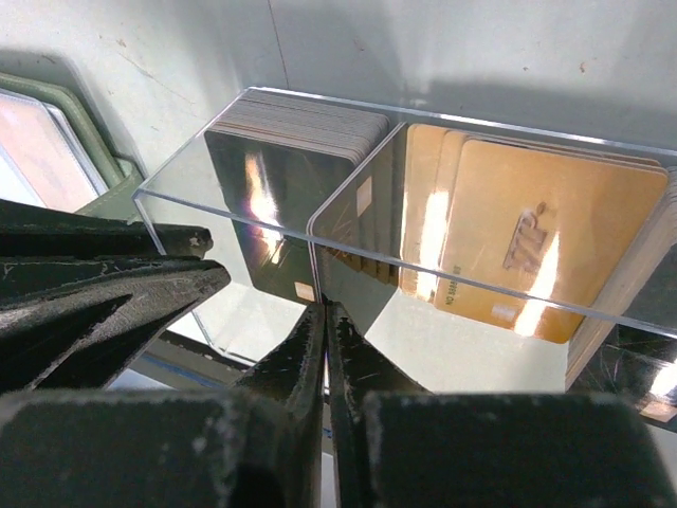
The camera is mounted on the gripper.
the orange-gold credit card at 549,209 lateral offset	right 7 centimeters
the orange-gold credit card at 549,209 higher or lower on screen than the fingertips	higher
